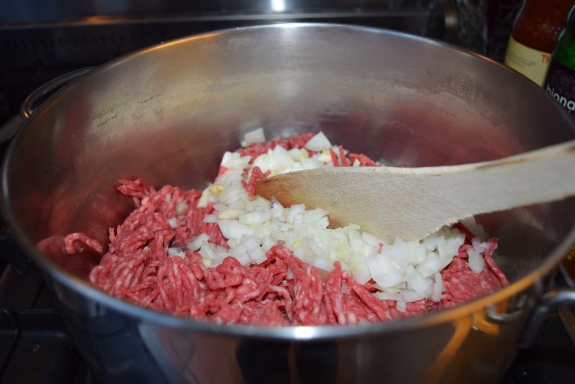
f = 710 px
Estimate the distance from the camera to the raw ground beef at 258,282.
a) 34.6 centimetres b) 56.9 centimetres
a
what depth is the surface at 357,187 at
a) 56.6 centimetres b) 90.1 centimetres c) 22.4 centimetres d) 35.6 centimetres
d
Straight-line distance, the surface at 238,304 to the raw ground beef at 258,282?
2.1 centimetres
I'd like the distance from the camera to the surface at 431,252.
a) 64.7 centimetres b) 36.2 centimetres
b
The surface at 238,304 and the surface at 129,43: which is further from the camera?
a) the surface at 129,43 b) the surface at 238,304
a
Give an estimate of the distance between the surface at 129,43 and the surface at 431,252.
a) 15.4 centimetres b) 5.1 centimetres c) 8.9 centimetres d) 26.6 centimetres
d
